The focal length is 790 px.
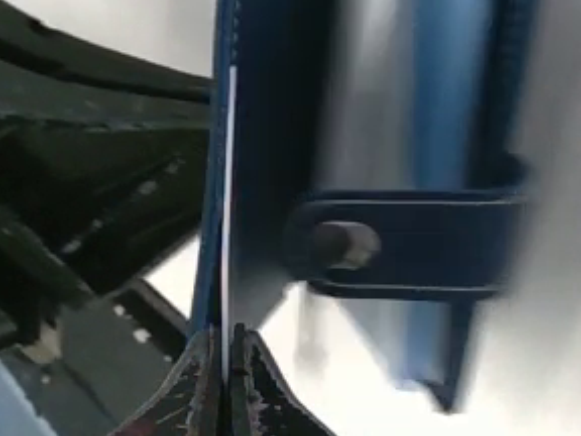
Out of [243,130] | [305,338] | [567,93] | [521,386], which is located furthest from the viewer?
[305,338]

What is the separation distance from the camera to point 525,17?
17.0 centimetres

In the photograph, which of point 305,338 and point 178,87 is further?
point 305,338

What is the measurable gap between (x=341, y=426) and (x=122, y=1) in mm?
175

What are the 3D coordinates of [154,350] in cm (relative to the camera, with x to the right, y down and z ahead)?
(-5.8, 5.6, 33.3)

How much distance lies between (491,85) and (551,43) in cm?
2.2

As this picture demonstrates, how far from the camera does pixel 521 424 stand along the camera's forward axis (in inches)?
7.98

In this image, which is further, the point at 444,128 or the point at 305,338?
the point at 305,338

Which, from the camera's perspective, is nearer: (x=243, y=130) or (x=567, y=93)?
(x=243, y=130)

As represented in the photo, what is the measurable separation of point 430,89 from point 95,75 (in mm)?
88

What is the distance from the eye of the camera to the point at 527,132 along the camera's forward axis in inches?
7.24

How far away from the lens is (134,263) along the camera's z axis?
0.23 metres

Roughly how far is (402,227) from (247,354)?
45 millimetres

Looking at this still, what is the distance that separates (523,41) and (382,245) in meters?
0.06

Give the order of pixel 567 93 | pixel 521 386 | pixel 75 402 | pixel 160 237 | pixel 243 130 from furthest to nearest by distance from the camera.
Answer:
pixel 75 402
pixel 160 237
pixel 521 386
pixel 567 93
pixel 243 130

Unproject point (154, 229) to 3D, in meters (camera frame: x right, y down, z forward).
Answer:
(-0.039, 0.003, 0.227)

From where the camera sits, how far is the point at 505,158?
16.9 centimetres

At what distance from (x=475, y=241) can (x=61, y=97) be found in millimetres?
104

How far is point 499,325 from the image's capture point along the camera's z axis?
0.20m

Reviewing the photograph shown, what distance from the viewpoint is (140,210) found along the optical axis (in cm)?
22.0

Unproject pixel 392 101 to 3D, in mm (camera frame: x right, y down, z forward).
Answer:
(21, -25, 170)

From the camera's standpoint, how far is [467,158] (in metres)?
0.16

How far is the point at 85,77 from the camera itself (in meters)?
0.20
